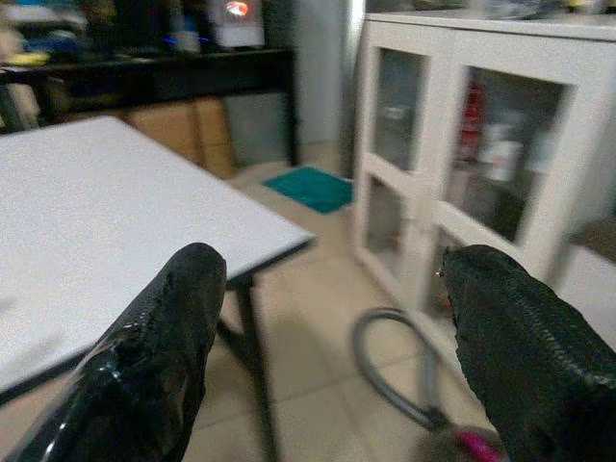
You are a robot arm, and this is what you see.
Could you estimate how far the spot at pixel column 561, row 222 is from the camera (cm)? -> 62.7
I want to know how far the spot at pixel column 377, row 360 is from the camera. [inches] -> 41.8
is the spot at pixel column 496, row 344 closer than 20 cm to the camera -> yes
